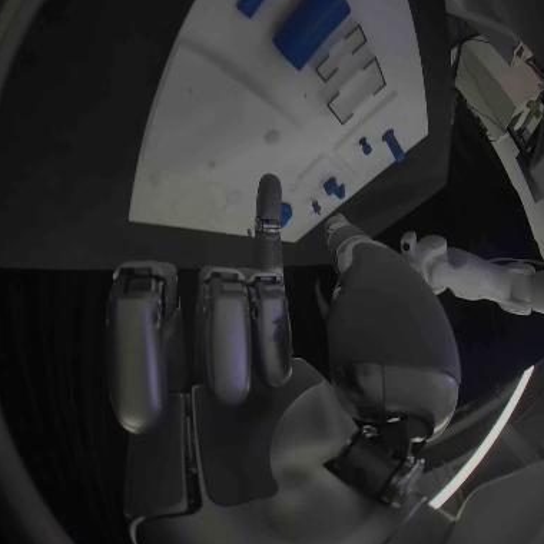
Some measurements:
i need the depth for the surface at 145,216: Depth: 247 millimeters.
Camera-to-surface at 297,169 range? Depth: 268 millimeters.
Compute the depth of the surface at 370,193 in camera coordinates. Roughly 398 millimeters from the viewpoint.
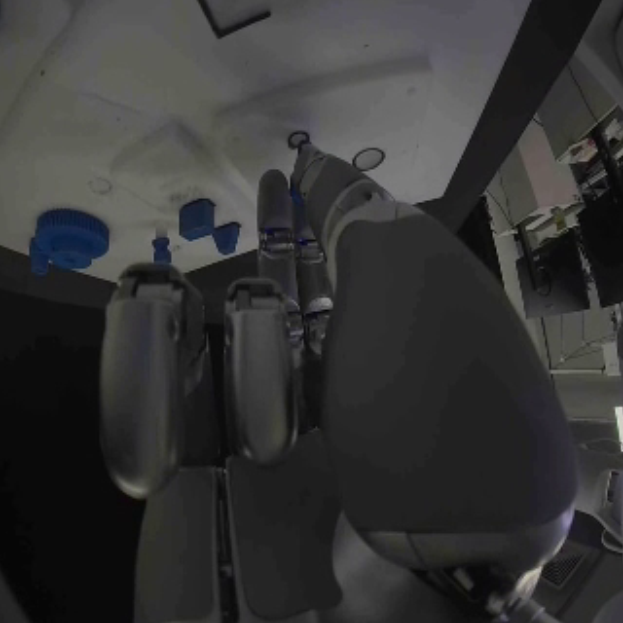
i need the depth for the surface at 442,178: Depth: 199 millimeters.
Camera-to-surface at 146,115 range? Depth: 97 millimeters.
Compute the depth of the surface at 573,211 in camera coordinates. Roughly 948 millimeters from the viewpoint.
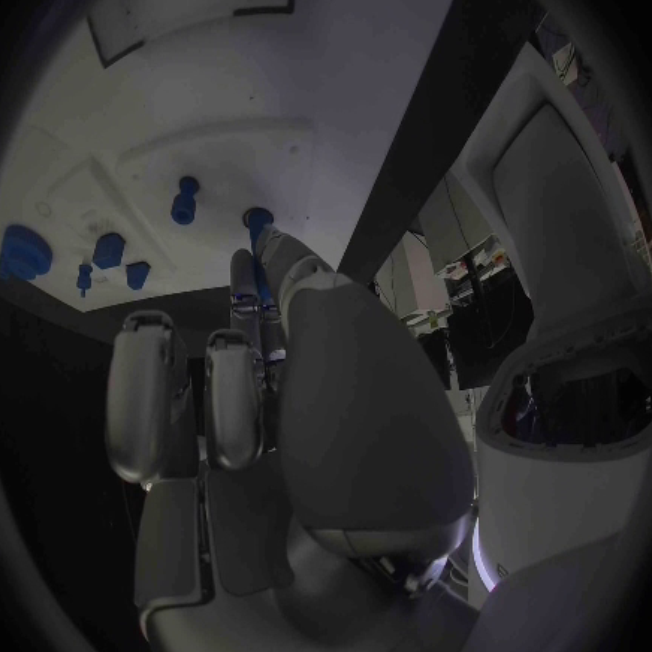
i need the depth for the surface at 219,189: Depth: 97 millimeters.
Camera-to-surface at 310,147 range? Depth: 92 millimeters.
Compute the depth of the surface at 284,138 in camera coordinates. Roughly 83 millimeters from the viewpoint.
